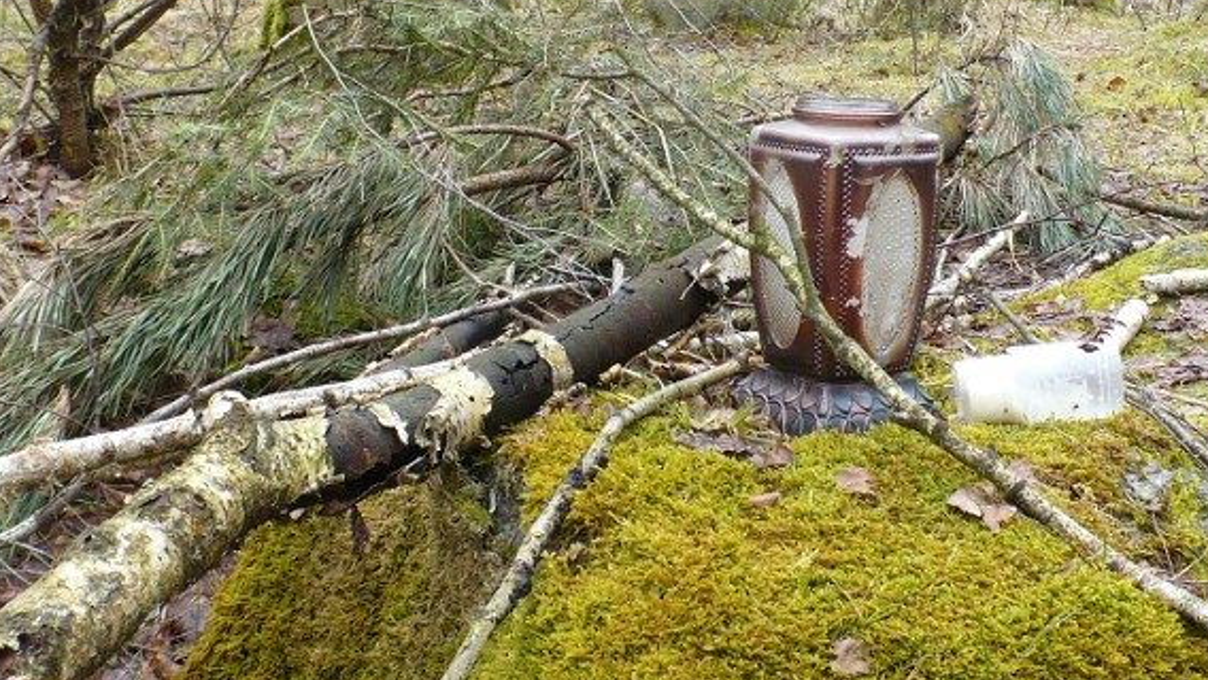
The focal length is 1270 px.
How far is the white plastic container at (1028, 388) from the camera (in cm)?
255.1
